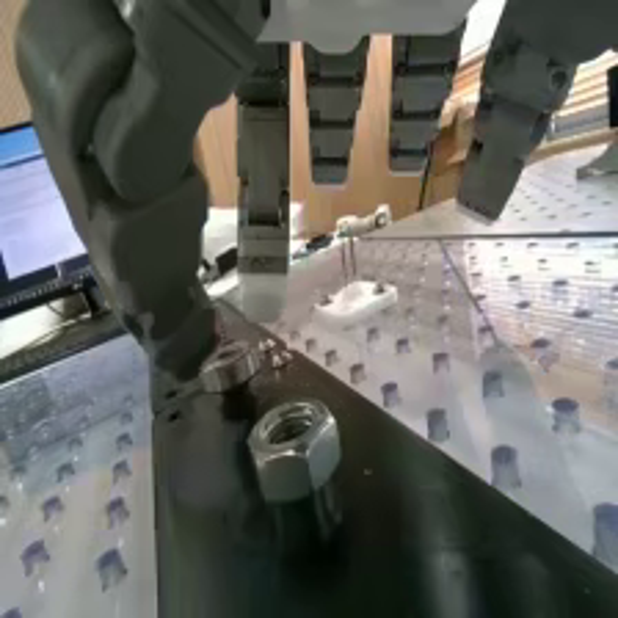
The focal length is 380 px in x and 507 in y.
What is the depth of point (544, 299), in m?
0.16
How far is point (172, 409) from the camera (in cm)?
16.2
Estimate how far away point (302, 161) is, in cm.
271.0
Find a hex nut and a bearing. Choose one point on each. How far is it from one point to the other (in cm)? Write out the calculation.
Hex nut: at (296, 448), depth ≈ 7.6 cm
Bearing: at (230, 365), depth ≈ 13.5 cm
Difference in the image plane ≈ 2.7 cm
Depth difference = 13.5 - 7.6 = 5.9 cm
Distance = sqrt(difference in the image plane^2 + depth difference^2) = sqrt(2.7^2 + 5.9^2) = 6.5 cm
